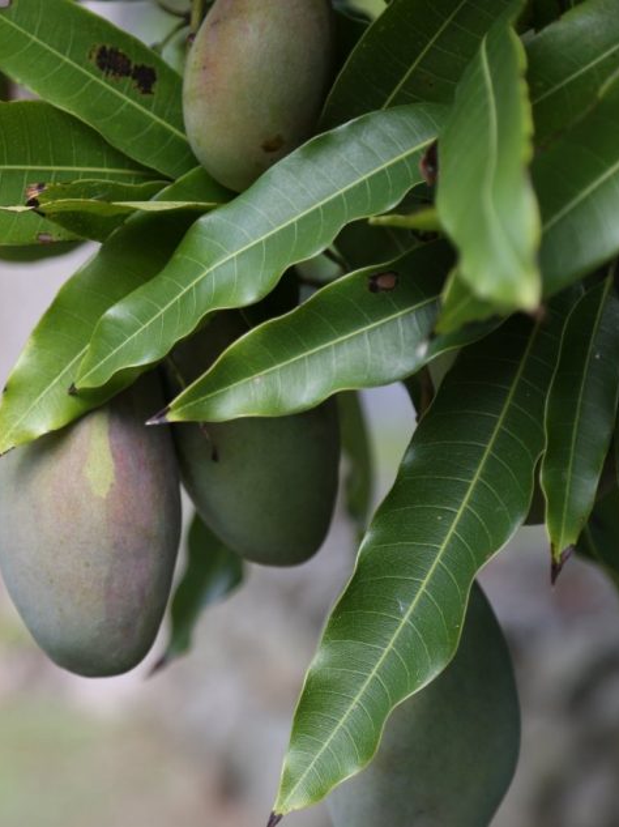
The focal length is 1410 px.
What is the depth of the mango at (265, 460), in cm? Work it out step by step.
Endpoints: (238, 313), (245, 560)
Real size ≈ 10.6 cm
Apparent size = √((245 - 238)² + (560 - 313)²) = 247 px
Depth = focal length × real size / apparent size = 1410 × 10.6 / 247 = 60.5 cm
